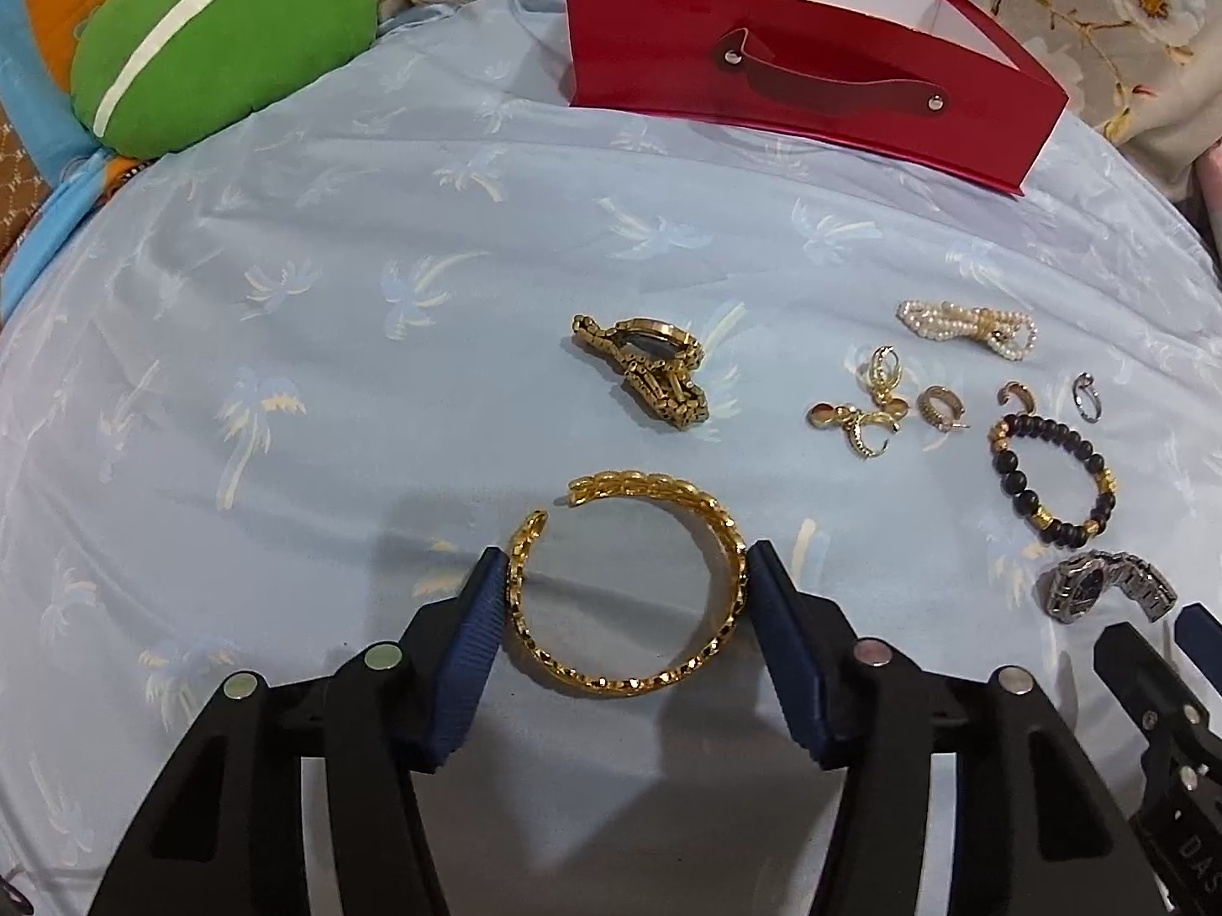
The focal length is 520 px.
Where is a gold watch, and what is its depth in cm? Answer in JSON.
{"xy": [650, 371], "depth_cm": 15.2}
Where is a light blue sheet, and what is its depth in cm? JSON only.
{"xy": [288, 379], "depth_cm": 15.8}
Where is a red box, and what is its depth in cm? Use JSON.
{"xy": [792, 76], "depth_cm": 21.6}
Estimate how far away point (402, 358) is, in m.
0.16
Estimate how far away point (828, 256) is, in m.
0.20
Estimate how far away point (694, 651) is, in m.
0.12
